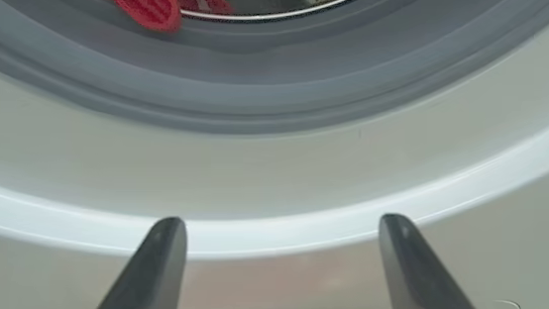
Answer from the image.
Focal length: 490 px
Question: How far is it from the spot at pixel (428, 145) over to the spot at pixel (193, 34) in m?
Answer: 0.132 m

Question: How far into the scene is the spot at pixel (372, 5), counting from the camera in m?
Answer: 0.224 m

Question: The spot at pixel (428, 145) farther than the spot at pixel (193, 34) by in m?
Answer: 0.047 m

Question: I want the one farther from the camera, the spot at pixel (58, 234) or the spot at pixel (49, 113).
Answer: the spot at pixel (58, 234)

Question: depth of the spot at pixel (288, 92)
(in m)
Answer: 0.221 m

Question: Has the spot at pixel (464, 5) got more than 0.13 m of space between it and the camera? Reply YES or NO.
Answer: YES

